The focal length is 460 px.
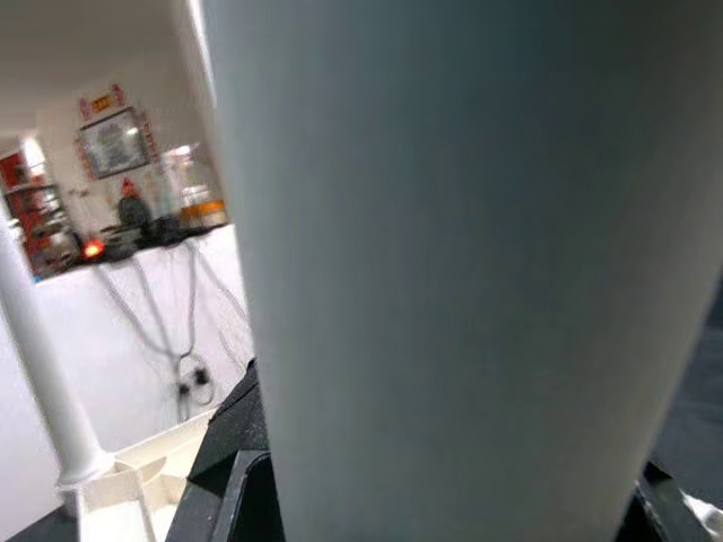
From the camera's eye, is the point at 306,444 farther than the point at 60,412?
No

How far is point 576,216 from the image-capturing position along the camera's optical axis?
0.142 ft

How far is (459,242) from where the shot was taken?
0.045 metres

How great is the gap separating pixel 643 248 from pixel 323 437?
4.3 centimetres

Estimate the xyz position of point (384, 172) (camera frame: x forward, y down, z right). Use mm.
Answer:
(44, -9, 2)

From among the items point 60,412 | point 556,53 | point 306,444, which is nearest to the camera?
point 556,53

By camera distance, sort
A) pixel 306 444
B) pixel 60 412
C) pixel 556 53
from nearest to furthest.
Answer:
pixel 556 53
pixel 306 444
pixel 60 412

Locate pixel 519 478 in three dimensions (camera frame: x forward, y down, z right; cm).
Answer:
(5.6, 2.6, 1.9)

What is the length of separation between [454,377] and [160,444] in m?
0.572

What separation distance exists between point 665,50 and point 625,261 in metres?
0.019

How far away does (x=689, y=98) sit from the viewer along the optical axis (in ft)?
0.136

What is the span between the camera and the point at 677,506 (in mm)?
64

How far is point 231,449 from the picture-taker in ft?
0.224

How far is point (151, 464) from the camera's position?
515mm

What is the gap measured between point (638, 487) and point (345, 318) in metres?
0.051

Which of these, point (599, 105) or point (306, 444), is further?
point (306, 444)

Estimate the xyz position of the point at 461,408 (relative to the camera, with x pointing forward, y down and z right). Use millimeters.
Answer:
(52, 16, 11)

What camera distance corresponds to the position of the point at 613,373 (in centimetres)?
5.1

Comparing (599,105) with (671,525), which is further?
(671,525)

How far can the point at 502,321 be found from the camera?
0.047 metres

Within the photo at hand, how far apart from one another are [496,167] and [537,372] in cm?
2.3

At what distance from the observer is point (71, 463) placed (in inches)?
19.25

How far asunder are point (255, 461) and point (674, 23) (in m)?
0.070
